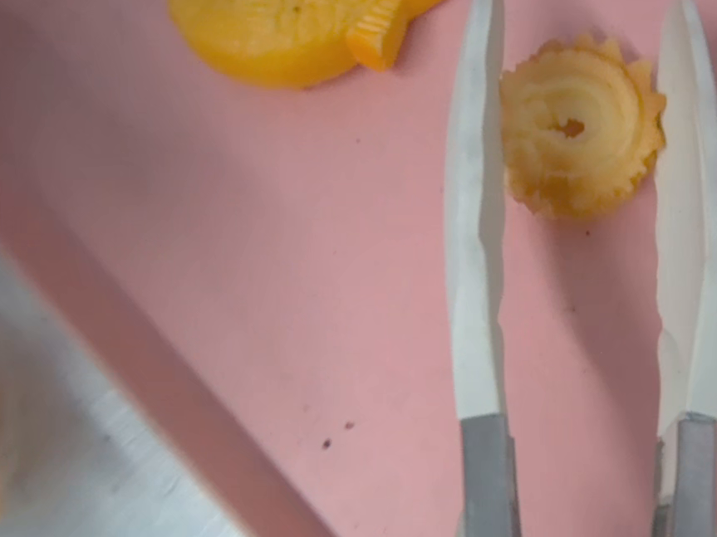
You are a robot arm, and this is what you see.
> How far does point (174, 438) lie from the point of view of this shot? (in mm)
~150 mm
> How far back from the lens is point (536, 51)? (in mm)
~152 mm
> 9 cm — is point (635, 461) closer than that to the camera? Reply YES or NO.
NO
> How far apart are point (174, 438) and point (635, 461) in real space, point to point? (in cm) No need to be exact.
~11 cm
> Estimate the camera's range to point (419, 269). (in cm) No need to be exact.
~15 cm
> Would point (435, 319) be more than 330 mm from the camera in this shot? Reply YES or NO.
NO
